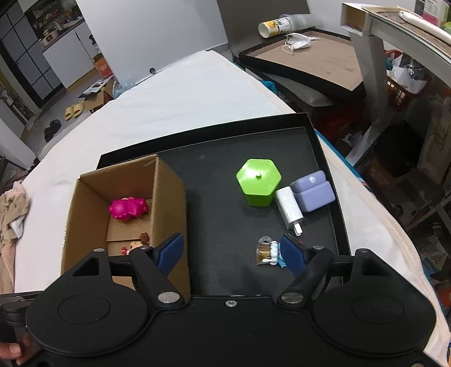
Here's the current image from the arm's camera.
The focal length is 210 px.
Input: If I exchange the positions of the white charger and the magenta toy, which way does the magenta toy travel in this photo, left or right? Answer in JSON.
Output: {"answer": "right"}
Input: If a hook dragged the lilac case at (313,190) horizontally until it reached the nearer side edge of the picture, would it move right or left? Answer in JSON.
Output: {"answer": "right"}
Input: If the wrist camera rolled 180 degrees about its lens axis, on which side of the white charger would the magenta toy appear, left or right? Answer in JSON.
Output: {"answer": "right"}
